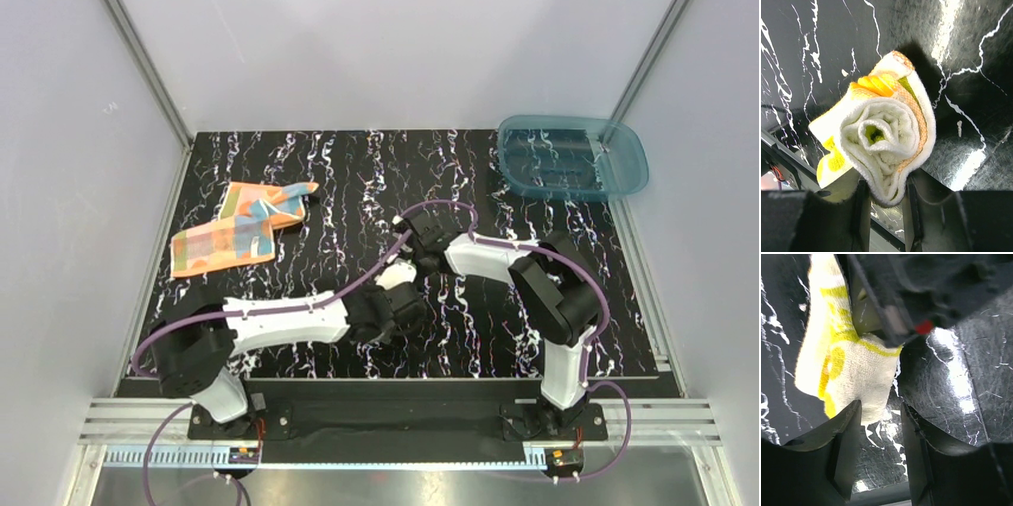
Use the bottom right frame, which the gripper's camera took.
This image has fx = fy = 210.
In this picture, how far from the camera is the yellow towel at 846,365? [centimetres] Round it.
Roughly 14 centimetres.
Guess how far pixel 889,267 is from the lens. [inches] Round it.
Approximately 2 inches.
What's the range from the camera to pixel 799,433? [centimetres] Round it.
I'd say 21 centimetres.
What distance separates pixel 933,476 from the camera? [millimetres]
Its depth is about 61 millimetres.
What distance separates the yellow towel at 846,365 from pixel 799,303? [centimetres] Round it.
8 centimetres
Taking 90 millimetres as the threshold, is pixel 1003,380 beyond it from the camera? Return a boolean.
true
